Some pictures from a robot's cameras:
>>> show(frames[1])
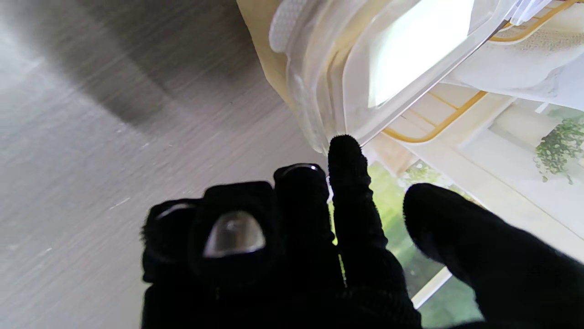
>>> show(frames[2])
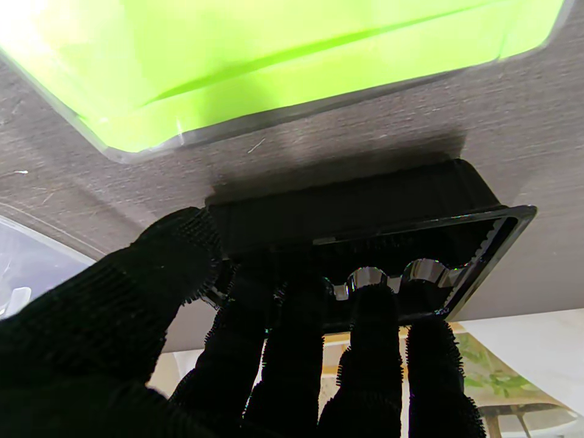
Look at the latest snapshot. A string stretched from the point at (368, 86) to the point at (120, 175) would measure 0.106 meters.
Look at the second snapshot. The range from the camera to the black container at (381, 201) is 0.128 meters.
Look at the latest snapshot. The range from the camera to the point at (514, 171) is 0.156 meters.
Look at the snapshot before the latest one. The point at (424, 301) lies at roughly 0.333 meters from the camera.
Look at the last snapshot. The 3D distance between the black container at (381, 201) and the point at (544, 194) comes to 0.104 meters.
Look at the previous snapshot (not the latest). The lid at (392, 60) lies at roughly 0.124 meters from the camera.
